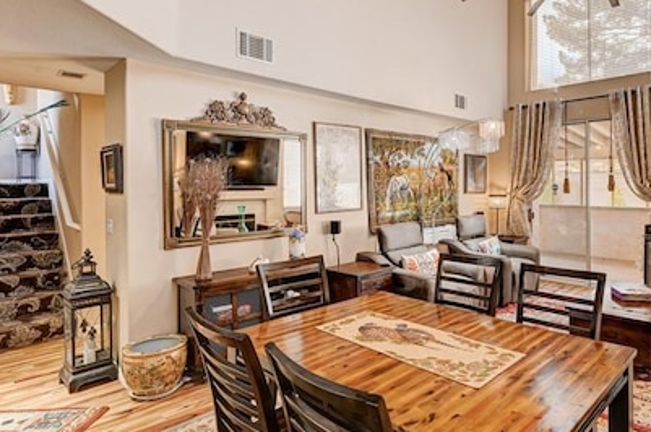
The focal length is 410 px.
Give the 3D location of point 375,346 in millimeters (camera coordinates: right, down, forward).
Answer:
(237, 567, 1842)

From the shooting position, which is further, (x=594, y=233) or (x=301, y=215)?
(x=594, y=233)

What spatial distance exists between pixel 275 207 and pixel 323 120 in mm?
1115

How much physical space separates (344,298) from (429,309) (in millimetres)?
1935

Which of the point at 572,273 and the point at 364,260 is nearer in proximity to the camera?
the point at 572,273

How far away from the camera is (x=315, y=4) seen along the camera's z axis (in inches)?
161

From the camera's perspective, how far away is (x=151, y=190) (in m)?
3.60

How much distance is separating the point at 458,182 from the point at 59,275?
16.6ft

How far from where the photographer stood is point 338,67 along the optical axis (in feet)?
14.0

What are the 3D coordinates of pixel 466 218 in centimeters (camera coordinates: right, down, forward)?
(210, 3, 580)

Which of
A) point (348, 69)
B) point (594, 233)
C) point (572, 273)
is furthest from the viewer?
point (594, 233)

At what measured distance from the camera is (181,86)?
367cm

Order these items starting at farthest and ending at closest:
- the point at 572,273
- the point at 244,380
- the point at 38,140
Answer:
the point at 38,140 → the point at 572,273 → the point at 244,380

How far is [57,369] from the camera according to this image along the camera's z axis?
12.8 feet

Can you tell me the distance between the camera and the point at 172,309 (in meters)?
3.74

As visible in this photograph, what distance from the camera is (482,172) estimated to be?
6439 mm

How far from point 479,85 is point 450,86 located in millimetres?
735

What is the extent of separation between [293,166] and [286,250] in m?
0.86

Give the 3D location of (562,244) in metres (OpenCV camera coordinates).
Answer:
(3.60, 0.43, 5.74)

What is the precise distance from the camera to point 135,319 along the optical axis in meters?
3.55

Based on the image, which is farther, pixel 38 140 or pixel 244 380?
pixel 38 140

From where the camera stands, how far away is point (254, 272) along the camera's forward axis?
3767 mm

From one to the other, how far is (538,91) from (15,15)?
6157 millimetres
